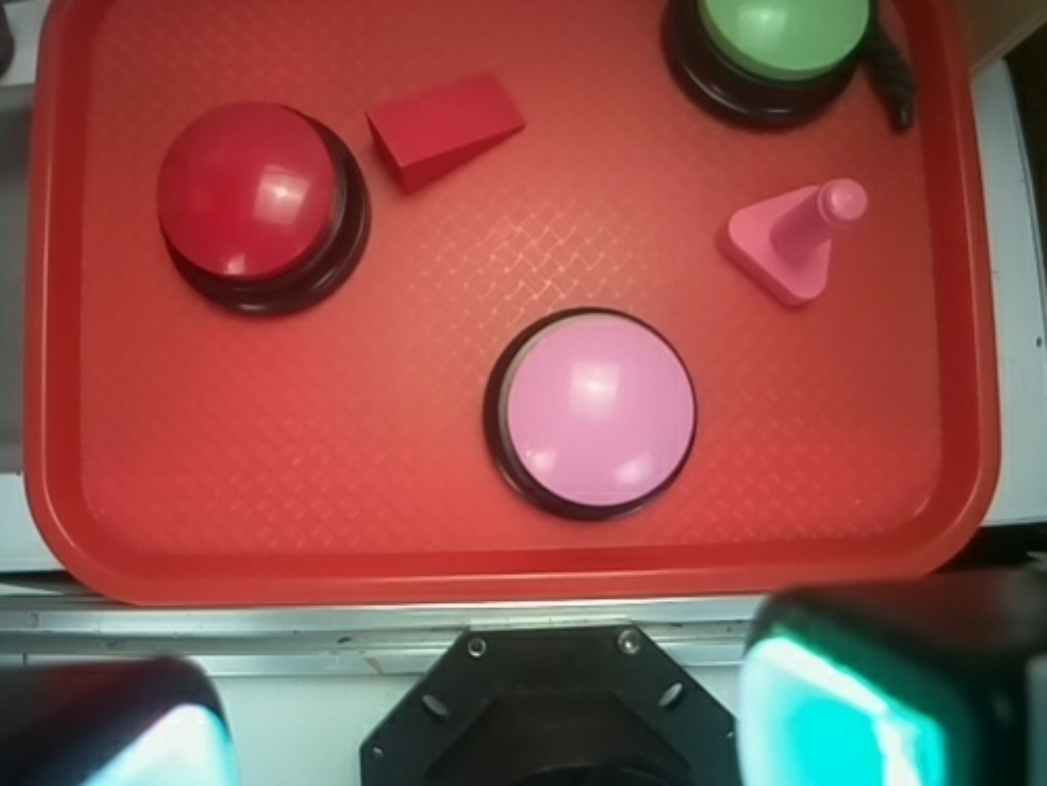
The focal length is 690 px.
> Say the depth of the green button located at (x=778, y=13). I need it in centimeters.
26.1
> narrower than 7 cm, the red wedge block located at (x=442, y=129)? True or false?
true
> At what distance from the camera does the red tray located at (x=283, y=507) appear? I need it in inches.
11.1
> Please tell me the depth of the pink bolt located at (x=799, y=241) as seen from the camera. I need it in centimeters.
25.8
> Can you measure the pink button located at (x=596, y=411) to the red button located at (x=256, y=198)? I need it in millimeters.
147
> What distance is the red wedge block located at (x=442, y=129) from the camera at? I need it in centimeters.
27.7
